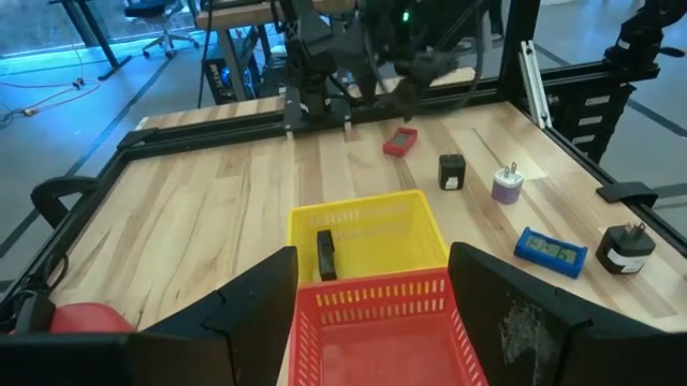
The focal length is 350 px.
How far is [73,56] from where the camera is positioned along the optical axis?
4253mm

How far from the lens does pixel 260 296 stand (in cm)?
7.1

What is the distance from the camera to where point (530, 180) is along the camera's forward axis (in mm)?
472

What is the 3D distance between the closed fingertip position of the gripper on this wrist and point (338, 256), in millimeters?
301

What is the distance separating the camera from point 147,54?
432.5 centimetres

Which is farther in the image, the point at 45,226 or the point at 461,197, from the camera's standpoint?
the point at 45,226

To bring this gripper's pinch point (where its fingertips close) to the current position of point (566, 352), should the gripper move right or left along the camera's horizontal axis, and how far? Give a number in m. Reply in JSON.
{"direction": "right", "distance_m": 0.027}

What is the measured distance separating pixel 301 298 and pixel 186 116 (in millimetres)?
596

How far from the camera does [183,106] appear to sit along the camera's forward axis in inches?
115.77

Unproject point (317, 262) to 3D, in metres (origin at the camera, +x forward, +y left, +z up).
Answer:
(0.404, 0.033, -0.076)

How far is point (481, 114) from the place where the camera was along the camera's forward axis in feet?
2.056

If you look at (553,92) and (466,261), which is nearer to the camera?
(466,261)

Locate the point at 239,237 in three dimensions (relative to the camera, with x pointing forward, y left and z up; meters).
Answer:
(0.453, 0.138, -0.054)

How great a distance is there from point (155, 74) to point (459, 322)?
167.95 inches

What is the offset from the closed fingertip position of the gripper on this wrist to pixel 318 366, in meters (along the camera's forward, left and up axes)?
(0.193, 0.034, -0.130)

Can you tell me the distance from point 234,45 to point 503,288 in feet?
6.874

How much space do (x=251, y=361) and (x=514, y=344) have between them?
2.13 inches

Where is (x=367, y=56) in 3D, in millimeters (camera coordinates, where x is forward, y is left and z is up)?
(407, -26, 164)

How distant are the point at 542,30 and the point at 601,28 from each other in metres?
0.461

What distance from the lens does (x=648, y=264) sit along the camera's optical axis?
0.351 meters

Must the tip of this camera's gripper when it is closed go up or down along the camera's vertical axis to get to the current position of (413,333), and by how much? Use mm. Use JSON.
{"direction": "down", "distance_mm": 109}

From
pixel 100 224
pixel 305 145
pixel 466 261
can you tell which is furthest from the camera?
pixel 305 145

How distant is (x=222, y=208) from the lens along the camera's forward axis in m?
0.506

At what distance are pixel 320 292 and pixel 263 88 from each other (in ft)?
7.862

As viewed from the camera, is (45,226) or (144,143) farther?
(45,226)

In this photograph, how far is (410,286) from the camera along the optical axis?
0.314 meters

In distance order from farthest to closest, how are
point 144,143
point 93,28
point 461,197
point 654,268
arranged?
1. point 93,28
2. point 144,143
3. point 461,197
4. point 654,268
